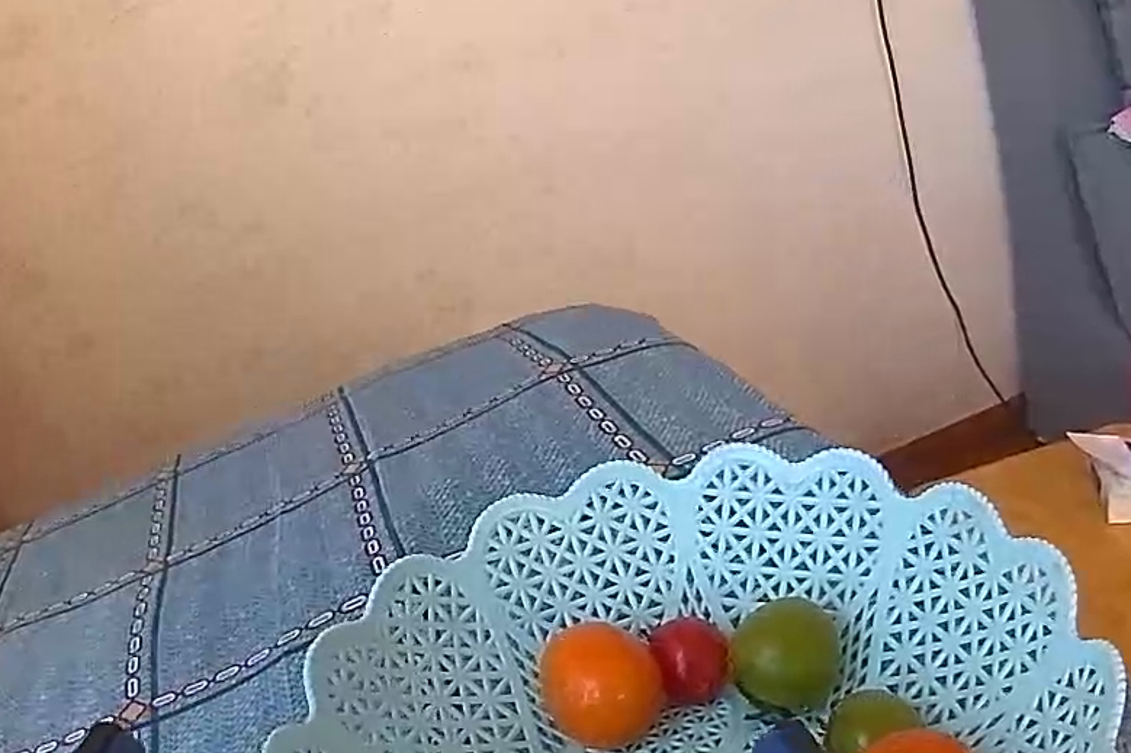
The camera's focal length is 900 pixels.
Keeping the round orange fruit @ (598,678) visible while masking the green fruit @ (784,652), from which side of the image should a card slide in: left or right?
=> right
Swinging the camera to the right, is the green fruit @ (784,652) lost from view later or earlier than the middle of the current shot?
=> later
